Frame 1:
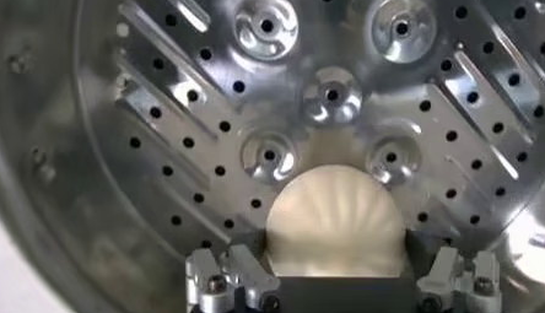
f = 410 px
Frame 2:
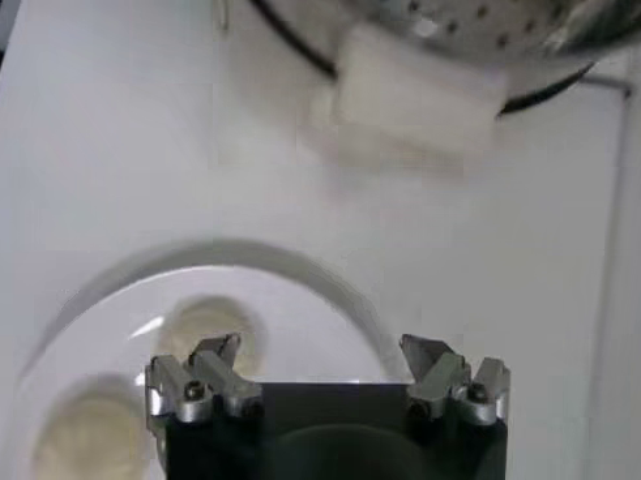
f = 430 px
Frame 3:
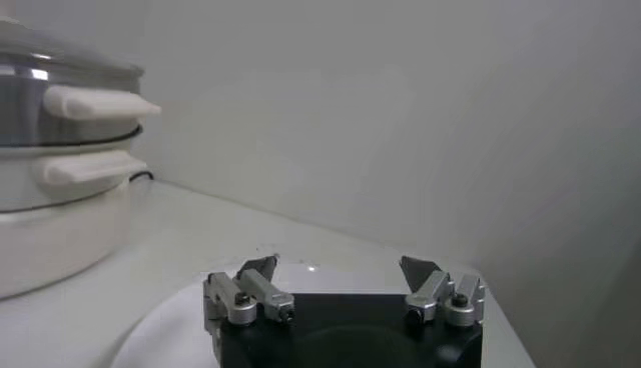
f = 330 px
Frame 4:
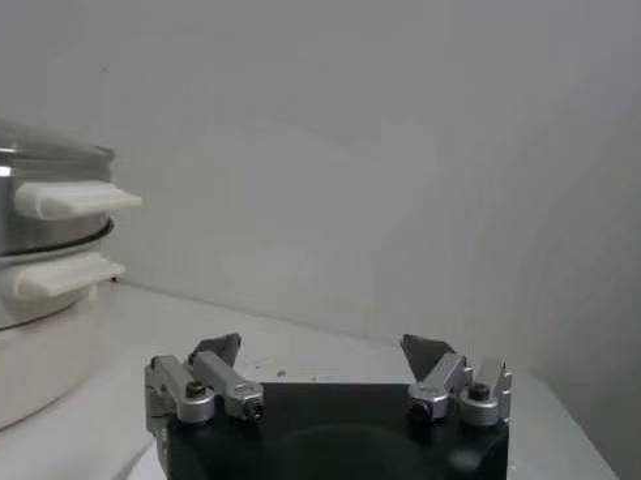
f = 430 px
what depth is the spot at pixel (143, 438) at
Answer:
about 0.342 meters
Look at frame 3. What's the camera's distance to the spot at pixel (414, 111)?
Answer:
about 0.542 meters
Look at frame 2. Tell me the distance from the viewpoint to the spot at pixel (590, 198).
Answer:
about 0.437 meters
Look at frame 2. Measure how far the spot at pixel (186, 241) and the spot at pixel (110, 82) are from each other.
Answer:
about 0.150 meters
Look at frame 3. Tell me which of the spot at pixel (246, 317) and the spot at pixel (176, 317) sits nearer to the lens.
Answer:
the spot at pixel (246, 317)
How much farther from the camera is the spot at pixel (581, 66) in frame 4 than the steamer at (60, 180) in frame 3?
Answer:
0.246 meters
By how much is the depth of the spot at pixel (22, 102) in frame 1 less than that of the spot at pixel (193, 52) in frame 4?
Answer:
0.408 meters
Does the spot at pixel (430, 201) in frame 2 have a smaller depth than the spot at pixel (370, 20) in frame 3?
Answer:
yes
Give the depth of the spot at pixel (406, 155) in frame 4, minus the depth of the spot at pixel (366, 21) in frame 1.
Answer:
0.359 meters
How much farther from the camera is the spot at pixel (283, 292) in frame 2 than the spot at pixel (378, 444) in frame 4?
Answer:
0.213 meters
